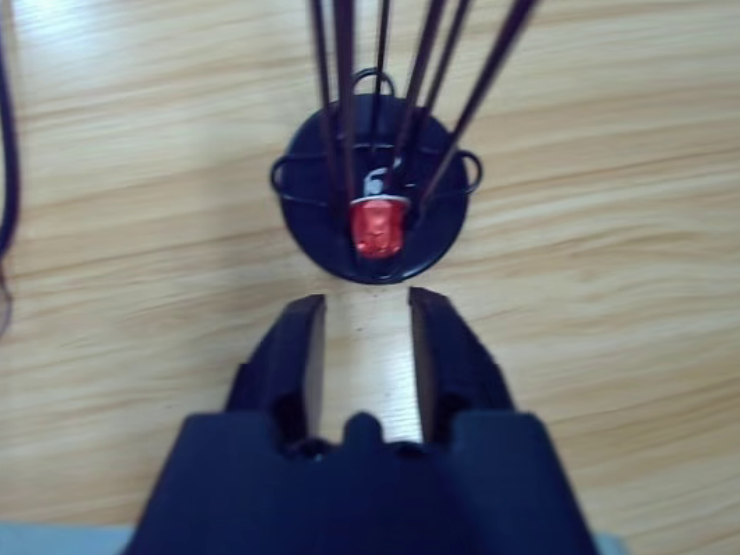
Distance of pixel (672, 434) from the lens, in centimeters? That's 24.6 centimeters.
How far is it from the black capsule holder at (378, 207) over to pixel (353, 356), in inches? About 3.4 inches apart.
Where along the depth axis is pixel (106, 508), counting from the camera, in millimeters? 219 millimeters, roughly.
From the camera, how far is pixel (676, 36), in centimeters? The depth is 27.9 centimeters.
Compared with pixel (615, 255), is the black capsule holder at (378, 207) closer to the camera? yes
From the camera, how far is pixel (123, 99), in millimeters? The depth is 250 millimeters.
